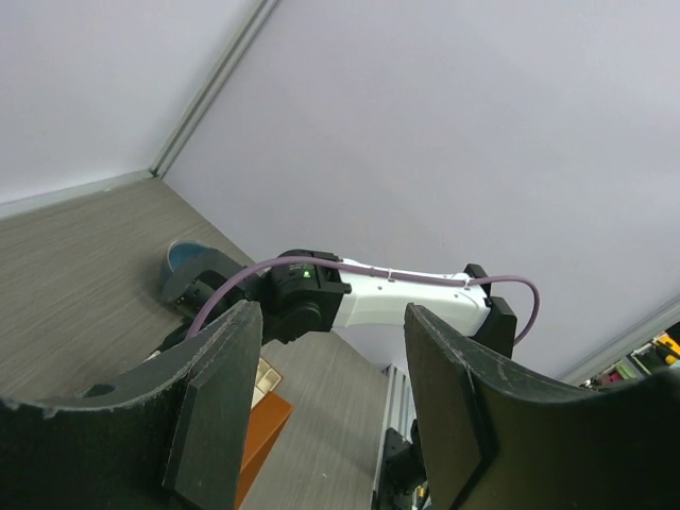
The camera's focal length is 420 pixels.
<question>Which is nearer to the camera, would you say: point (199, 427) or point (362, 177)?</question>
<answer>Point (199, 427), I think.</answer>
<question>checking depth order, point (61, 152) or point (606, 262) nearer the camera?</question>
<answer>Going with point (61, 152).</answer>
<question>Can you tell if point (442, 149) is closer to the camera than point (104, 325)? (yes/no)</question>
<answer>no</answer>
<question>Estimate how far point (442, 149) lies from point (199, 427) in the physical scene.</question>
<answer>roughly 82.4 centimeters</answer>
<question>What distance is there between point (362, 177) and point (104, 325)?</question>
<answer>Roughly 55.2 centimeters in a straight line.</answer>
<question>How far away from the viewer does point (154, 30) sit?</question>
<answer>Close to 62.5 centimeters.</answer>
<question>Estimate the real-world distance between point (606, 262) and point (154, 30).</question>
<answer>Straight line: 92.1 centimeters.</answer>
